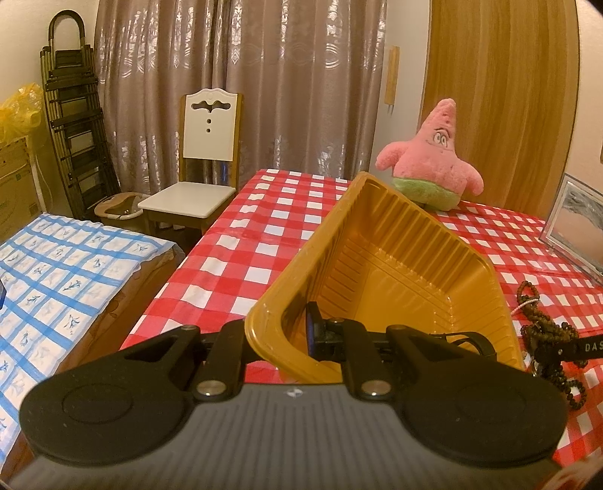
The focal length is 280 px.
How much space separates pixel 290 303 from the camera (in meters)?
0.127

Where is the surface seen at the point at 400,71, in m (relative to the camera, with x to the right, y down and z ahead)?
(0.341, -0.534, 0.737)

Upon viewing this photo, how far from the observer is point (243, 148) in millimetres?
1480

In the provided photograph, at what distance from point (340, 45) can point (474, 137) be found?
3.089 ft

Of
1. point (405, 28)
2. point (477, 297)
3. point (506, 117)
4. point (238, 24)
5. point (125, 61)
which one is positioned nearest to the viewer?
point (477, 297)

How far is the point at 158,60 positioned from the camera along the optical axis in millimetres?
1267

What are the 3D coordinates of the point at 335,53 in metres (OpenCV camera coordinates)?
(0.204, -0.913, 1.159)

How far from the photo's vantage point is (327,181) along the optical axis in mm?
624

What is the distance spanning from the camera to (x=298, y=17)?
1102mm

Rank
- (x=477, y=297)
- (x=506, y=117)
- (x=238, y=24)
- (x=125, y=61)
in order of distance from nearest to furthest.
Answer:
(x=477, y=297) < (x=506, y=117) < (x=238, y=24) < (x=125, y=61)

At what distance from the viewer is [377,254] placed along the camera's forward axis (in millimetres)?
312

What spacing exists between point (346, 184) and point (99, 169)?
1877 mm

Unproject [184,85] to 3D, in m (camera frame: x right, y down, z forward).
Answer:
(-0.614, -0.855, 1.321)

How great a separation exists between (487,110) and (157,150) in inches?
66.70

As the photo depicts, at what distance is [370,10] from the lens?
103.2 centimetres

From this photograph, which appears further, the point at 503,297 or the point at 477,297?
the point at 477,297

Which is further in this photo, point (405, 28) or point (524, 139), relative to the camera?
point (405, 28)

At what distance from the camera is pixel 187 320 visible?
24.7 cm

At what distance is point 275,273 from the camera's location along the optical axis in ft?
1.069

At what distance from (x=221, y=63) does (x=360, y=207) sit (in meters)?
1.367

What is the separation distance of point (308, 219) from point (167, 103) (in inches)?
56.93

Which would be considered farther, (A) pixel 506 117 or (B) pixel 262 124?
(B) pixel 262 124

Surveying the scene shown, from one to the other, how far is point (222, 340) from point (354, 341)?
0.141 feet
